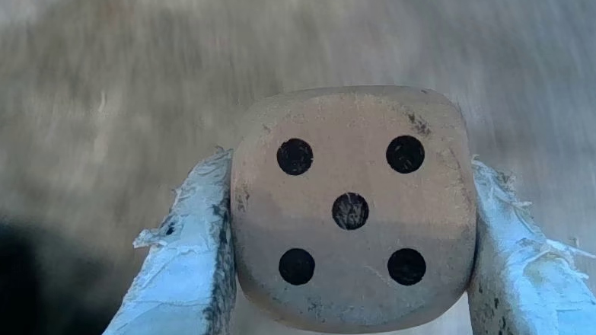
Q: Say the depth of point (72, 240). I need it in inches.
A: 18.4 in
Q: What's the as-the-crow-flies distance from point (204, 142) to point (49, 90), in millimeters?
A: 130 mm
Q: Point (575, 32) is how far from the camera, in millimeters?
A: 354 mm
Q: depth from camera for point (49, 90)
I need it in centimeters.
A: 40.5 cm
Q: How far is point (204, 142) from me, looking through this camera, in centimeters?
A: 41.6 cm
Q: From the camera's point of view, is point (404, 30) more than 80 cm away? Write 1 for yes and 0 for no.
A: 0
